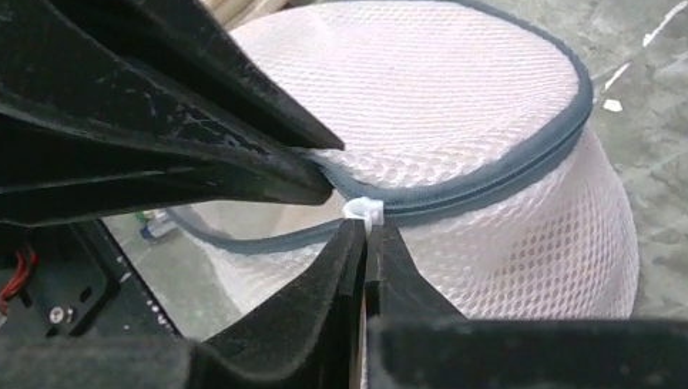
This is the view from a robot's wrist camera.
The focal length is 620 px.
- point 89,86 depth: 4.2 inches.
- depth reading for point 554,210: 6.9 inches.
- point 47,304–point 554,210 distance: 13.6 inches.
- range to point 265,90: 5.6 inches.
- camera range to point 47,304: 16.1 inches.
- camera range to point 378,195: 6.2 inches.
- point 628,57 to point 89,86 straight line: 10.5 inches.
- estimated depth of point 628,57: 11.5 inches.
